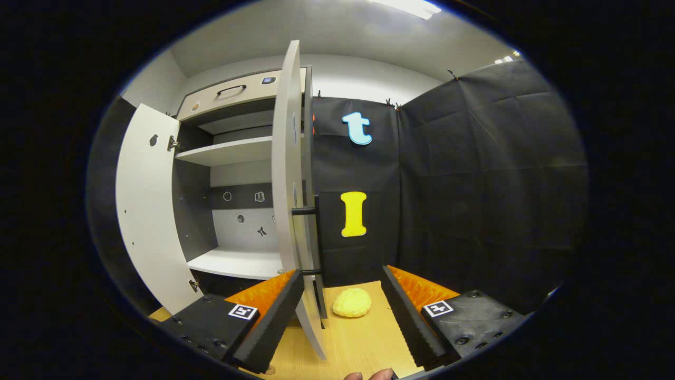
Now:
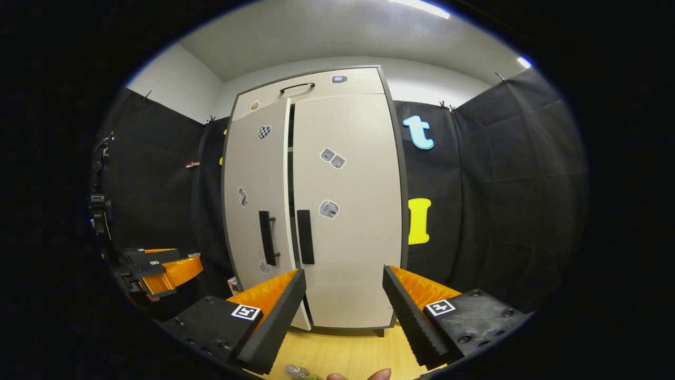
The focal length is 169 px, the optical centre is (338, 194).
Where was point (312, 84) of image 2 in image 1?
[244, 86]
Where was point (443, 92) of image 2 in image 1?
[392, 90]
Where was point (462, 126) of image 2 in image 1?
[404, 123]
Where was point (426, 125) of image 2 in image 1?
[366, 122]
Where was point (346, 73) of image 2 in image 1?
[276, 74]
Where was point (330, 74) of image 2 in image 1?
[262, 76]
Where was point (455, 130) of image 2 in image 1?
[397, 126]
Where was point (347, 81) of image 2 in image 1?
[274, 82]
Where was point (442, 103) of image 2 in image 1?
[388, 101]
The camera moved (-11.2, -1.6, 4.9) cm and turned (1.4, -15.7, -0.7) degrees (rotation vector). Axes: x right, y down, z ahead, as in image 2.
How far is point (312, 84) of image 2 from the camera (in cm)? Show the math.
Same point in image 1: (244, 86)
Lens distortion: too large to triangulate
Depth ≈ 41.9 cm
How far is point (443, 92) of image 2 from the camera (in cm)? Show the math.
Same point in image 1: (392, 90)
Lens distortion: too large to triangulate
Depth ≈ 114.5 cm
